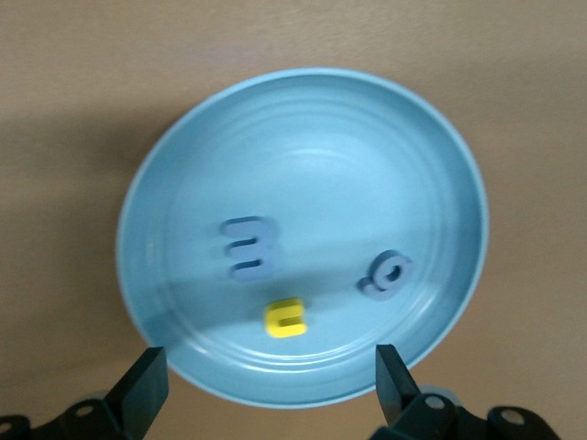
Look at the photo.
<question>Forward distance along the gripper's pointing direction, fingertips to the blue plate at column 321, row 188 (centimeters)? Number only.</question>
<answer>4</answer>
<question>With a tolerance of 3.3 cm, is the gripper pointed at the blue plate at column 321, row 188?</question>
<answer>nope</answer>
